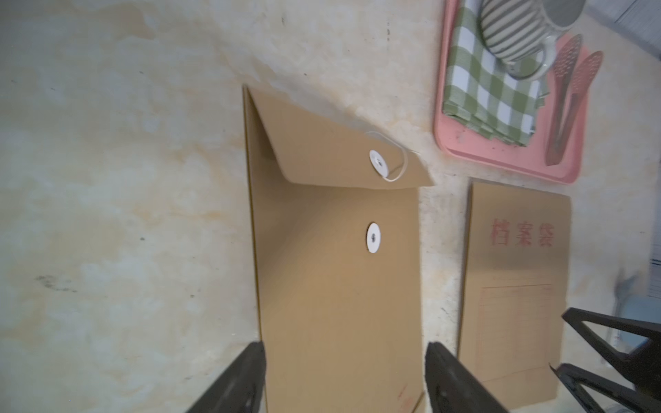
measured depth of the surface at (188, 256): 22 centimetres
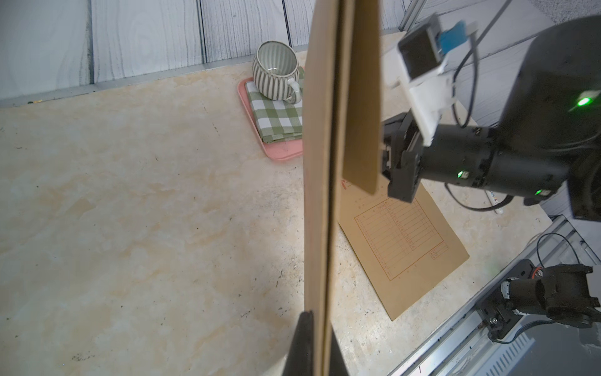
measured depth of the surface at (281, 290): 37 centimetres
